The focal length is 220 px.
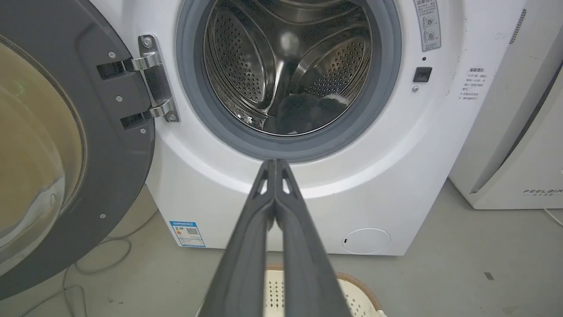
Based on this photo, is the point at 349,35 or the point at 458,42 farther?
the point at 349,35

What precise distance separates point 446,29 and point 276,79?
494 mm

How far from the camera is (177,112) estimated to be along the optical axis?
38.6 centimetres

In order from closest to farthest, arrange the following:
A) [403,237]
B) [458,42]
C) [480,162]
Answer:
[458,42]
[403,237]
[480,162]

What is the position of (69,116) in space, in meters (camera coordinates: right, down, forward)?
(-0.268, -0.048, 0.264)

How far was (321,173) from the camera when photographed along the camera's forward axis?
1.446 ft

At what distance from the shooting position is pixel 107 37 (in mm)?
266

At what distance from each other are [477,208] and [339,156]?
63.0cm

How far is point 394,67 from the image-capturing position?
31.6cm

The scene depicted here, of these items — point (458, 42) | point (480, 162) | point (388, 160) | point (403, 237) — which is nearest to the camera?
point (458, 42)

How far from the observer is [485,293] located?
1.613ft

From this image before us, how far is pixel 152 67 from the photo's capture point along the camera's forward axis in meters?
0.340

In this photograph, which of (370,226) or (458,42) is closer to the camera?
(458,42)

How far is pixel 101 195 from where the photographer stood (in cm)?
33.4

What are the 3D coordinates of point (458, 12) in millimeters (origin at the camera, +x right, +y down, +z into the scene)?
(230, -181, 263)

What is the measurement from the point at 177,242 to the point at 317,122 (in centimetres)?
50.6

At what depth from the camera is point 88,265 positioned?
0.601 m

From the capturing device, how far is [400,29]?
0.292 m

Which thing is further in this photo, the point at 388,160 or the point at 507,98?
the point at 507,98

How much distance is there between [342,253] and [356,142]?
0.357m

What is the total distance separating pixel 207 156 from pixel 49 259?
292mm

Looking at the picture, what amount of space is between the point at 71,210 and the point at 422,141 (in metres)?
0.566

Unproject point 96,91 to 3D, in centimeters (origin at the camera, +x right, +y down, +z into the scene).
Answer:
(-24.4, -8.3, 27.8)
